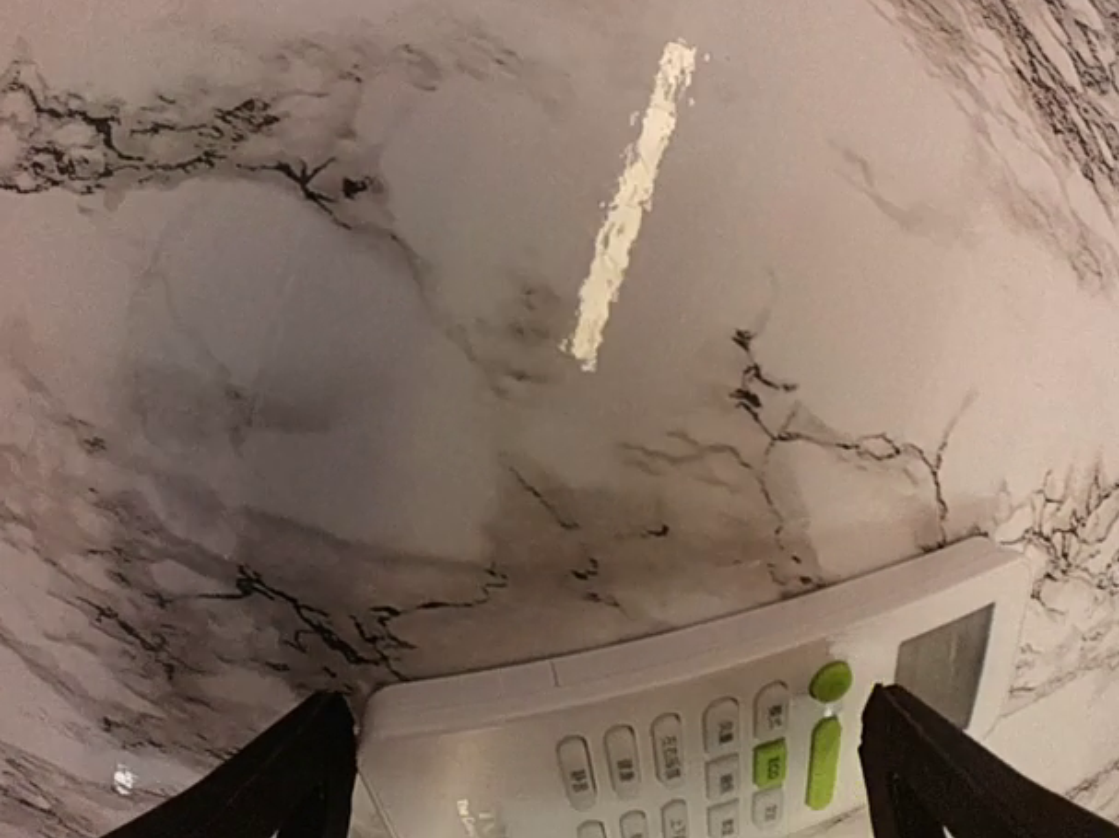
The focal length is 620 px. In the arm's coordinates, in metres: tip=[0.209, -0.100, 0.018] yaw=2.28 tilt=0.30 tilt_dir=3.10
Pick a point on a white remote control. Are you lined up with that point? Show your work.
White remote control: at (714, 730)
Spot straight below the gripper: (608, 734)
Error right in the image ≈ 0.019 m
Error up in the image ≈ -0.003 m
Image right, in the arm's axes = (cos(yaw), sin(yaw)) = (cos(2.28), sin(2.28)) = (-0.651, 0.759)
Image up, in the arm's axes = (-sin(yaw), cos(yaw)) = (-0.759, -0.651)
Move = error right × image right + error up × image up = 0.019 × (-0.651, 0.759) + (-0.003) × (-0.759, -0.651) = (-0.010, 0.016) m
New position = tip + move = (0.209, -0.100) + (-0.010, 0.016) = (0.199, -0.084) m
Distance to move = √((-0.010)² + 0.016²) = 0.019 m
Lined up (within 0.02 m)? 0.019 < 0.02, so yes
